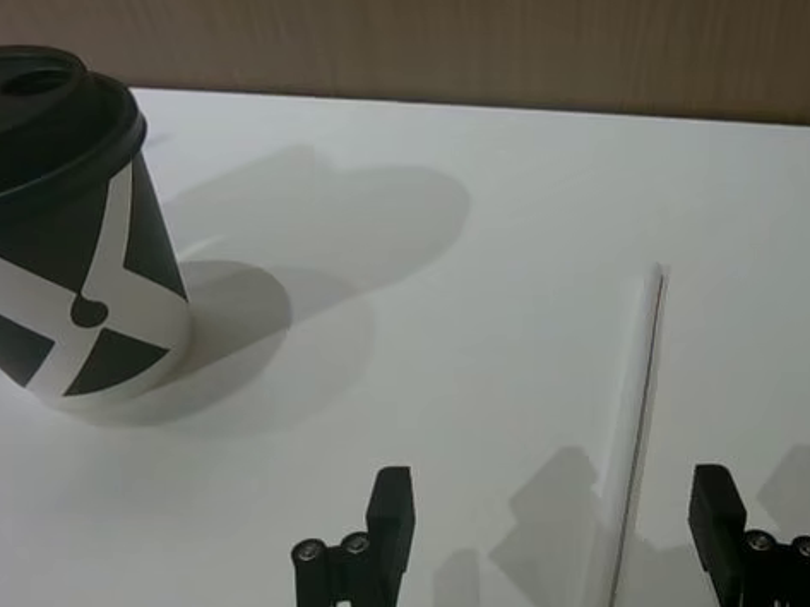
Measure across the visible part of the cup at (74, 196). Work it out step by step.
Physical size ≈ 12.0 cm
Edge pixels: (74, 57), (74, 405)
Size in the image = 405 - 57 = 348 px
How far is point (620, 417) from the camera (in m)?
0.247
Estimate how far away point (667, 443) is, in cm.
23.9
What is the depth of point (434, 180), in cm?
33.4
